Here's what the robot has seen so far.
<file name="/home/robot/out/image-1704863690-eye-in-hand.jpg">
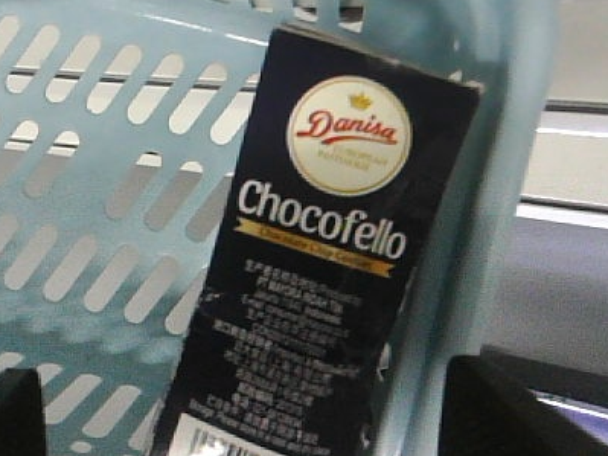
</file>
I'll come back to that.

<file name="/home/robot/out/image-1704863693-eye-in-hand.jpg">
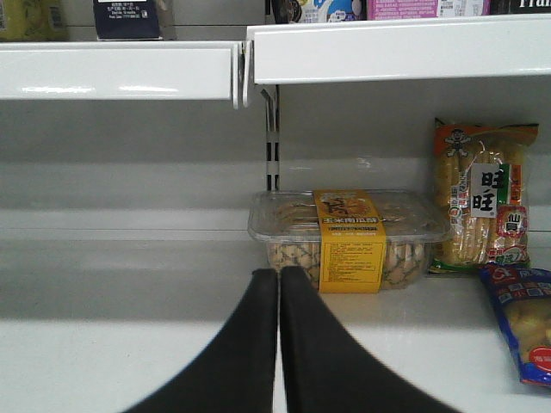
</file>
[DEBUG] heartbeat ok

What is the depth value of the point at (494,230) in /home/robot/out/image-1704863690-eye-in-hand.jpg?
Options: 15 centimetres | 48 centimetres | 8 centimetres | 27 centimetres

15 centimetres

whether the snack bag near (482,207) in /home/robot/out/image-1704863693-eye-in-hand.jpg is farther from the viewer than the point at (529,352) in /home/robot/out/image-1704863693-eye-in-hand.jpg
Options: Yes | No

Yes

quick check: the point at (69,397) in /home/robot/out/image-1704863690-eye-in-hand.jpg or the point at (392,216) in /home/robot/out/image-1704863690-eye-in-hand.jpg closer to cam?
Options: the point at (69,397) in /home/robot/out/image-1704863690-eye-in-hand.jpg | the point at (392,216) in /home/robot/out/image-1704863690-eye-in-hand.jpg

the point at (392,216) in /home/robot/out/image-1704863690-eye-in-hand.jpg

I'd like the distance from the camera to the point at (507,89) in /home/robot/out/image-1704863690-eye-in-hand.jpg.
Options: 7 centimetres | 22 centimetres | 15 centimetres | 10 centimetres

15 centimetres

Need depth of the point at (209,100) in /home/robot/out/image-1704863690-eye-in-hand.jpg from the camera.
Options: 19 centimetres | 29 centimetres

29 centimetres

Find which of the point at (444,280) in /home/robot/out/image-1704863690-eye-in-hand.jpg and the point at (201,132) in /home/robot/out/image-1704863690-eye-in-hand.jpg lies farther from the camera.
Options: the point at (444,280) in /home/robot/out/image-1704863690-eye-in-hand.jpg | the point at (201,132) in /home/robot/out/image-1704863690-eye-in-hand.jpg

the point at (201,132) in /home/robot/out/image-1704863690-eye-in-hand.jpg

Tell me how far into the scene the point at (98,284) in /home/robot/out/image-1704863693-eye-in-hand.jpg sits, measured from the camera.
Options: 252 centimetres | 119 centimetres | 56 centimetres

56 centimetres

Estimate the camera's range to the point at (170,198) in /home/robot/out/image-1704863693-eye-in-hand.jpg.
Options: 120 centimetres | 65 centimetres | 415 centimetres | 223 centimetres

65 centimetres

